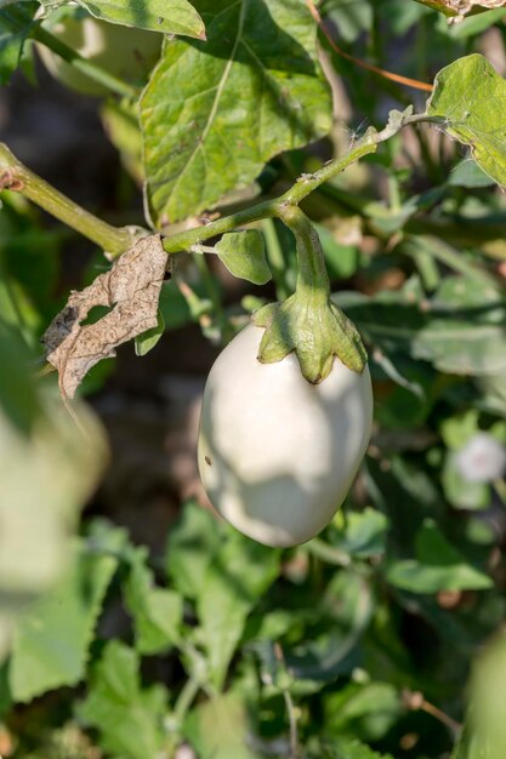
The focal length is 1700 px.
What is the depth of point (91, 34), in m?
0.71
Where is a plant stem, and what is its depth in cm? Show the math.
Position in the image: (297, 187)
Endpoints: (169, 252), (438, 117)
Apparent span = sqrt((438 - 169)^2 + (252 - 117)^2) = 301 px
Actual span: about 9.3 cm
Depth = focal length * actual span / apparent span = 1700 * 9.3 / 301 = 52.5 cm
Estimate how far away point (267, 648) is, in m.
0.77
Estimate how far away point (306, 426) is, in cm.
54.6
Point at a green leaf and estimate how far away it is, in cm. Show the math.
Position in the image: (63, 621)
Endpoints: (21, 701), (113, 530)
Apparent span = sqrt((113 - 21)^2 + (701 - 530)^2) = 194 px
Actual span: about 9.2 cm
Depth = focal length * actual span / apparent span = 1700 * 9.2 / 194 = 80.6 cm
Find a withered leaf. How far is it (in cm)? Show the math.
Position in the image: (117, 323)
Endpoints: (58, 372), (163, 247)
Apparent span = sqrt((163 - 58)^2 + (372 - 247)^2) = 163 px
Actual span: about 5.3 cm
Depth = focal length * actual span / apparent span = 1700 * 5.3 / 163 = 55.3 cm
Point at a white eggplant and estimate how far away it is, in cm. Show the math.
Position in the image: (280, 441)
Endpoints: (259, 327), (283, 546)
Apparent span = sqrt((283 - 259)^2 + (546 - 327)^2) = 220 px
Actual span: about 7.1 cm
Depth = focal length * actual span / apparent span = 1700 * 7.1 / 220 = 54.9 cm
